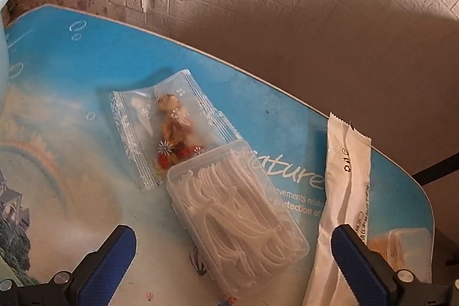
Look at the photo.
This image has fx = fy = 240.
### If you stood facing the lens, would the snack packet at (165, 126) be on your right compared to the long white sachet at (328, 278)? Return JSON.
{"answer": "yes"}

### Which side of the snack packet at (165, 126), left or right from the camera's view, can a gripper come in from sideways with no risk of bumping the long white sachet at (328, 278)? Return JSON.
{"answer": "left"}

